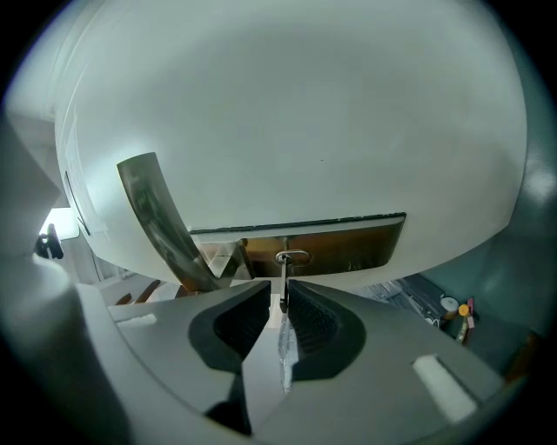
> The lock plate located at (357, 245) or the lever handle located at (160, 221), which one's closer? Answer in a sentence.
It looks like the lever handle is nearer.
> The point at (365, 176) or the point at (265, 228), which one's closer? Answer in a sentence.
It looks like the point at (365, 176) is nearer.
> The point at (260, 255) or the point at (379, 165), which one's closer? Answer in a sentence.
It looks like the point at (379, 165) is nearer.
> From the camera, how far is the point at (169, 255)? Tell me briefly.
About 83 millimeters from the camera.
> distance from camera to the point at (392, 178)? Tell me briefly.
Somewhere near 86 millimeters.
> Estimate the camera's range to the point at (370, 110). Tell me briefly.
67 millimeters, roughly.
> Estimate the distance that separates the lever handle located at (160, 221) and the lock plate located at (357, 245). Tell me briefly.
Just about 161 millimeters.
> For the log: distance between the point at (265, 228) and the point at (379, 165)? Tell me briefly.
About 108 millimeters.
